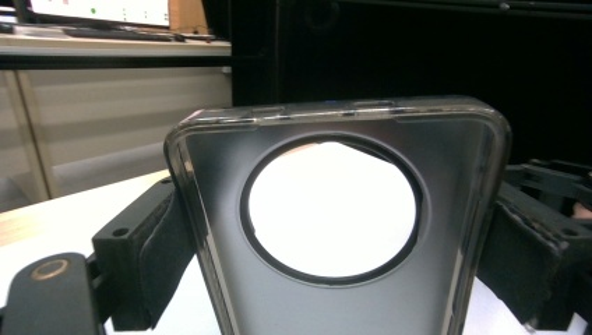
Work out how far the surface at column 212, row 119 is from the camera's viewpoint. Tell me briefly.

Maybe 7.2 centimetres.

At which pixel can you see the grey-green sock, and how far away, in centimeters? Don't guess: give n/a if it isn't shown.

n/a

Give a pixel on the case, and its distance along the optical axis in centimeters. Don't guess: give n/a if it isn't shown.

column 453, row 182, 7.3 centimetres

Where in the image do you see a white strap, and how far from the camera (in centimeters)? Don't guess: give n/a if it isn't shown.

n/a

